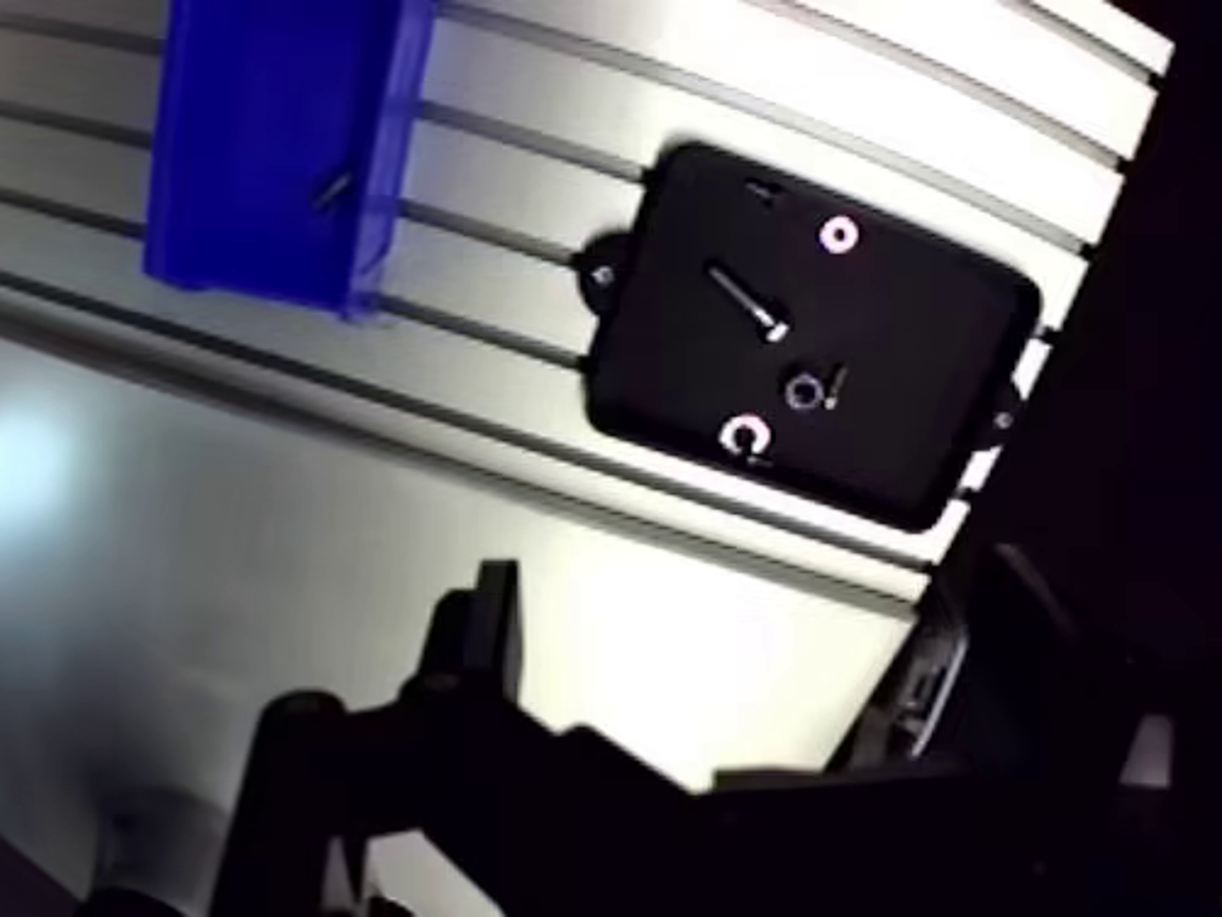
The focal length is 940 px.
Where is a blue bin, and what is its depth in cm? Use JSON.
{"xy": [228, 149], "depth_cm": 42.1}
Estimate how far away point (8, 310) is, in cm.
47.0
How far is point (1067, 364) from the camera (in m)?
1.392
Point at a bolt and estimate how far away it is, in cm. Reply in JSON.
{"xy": [328, 193], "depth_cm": 42.8}
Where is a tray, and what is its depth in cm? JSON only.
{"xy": [913, 306], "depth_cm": 44.1}
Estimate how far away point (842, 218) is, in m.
0.424
